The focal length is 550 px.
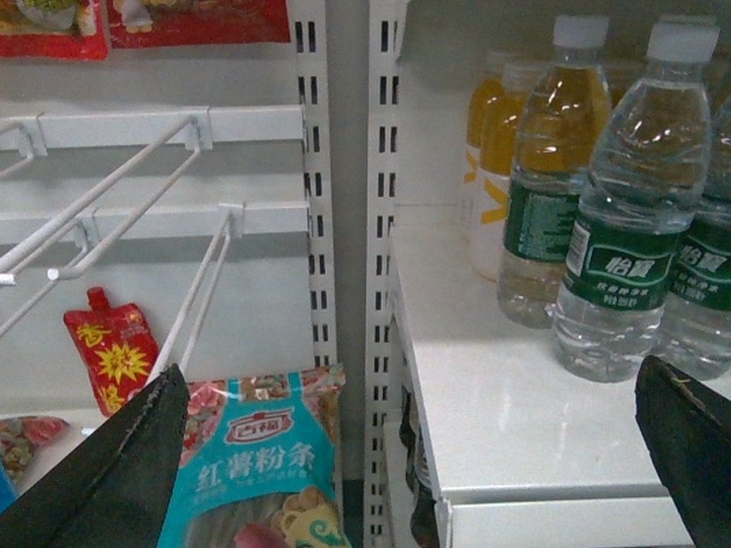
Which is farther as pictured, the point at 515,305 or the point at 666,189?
the point at 515,305

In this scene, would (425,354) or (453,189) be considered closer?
(425,354)

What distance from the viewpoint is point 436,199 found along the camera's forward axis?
58.4 centimetres

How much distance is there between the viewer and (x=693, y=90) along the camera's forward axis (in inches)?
11.67

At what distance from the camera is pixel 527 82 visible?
0.408m

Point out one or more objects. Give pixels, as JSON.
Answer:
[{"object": "wire hooks", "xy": [90, 222]}]

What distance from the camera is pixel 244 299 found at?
24.67 inches

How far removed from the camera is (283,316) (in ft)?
2.115

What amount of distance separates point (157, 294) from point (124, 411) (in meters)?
0.559

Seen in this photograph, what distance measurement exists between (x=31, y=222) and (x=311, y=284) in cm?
28.9

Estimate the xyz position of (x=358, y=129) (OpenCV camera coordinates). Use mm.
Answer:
(-7, -148, 559)

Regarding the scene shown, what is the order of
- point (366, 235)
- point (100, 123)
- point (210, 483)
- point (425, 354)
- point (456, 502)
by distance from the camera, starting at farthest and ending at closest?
point (366, 235) > point (210, 483) > point (100, 123) > point (425, 354) > point (456, 502)

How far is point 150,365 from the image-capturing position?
0.636 metres

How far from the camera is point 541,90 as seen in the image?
0.359 m

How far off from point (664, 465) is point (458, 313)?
14.09 inches

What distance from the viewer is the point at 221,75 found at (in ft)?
1.643

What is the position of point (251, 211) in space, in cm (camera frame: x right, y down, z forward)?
(-11.3, -6.2, 54.2)

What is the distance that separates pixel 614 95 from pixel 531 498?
0.938 ft
